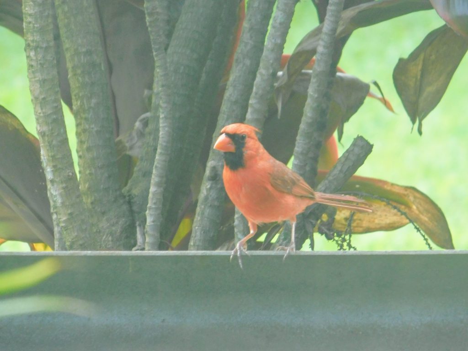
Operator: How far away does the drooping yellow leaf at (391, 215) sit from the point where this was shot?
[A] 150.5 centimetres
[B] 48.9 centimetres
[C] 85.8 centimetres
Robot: [A] 150.5 centimetres
